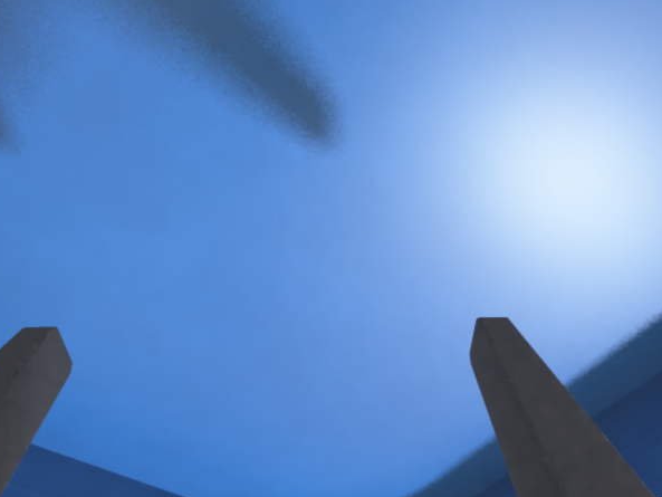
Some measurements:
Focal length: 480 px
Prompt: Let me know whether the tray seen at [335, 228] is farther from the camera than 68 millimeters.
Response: yes

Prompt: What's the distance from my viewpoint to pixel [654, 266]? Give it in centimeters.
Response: Seen from the camera, pixel [654, 266] lies at a depth of 13.3 centimeters.

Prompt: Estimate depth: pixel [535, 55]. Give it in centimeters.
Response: Pixel [535, 55] is at a depth of 10.3 centimeters.

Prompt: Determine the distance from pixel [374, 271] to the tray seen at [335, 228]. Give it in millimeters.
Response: The direct distance between pixel [374, 271] and the tray seen at [335, 228] works out to 18 millimeters.

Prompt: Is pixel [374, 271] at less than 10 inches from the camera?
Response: yes

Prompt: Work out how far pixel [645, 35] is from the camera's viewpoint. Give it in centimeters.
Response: In this image, the depth of pixel [645, 35] is roughly 10.1 centimeters.

